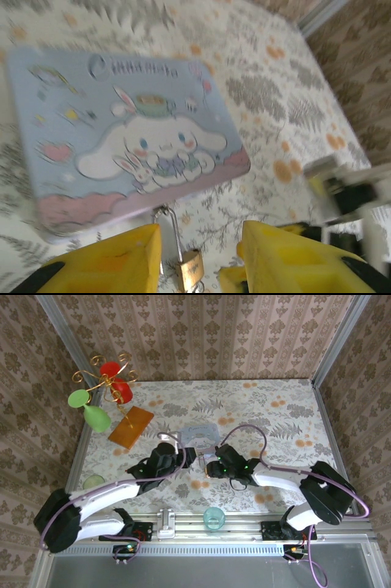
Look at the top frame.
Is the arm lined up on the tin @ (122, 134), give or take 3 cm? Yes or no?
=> no
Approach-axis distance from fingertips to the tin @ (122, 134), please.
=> About 87 mm, forward only.
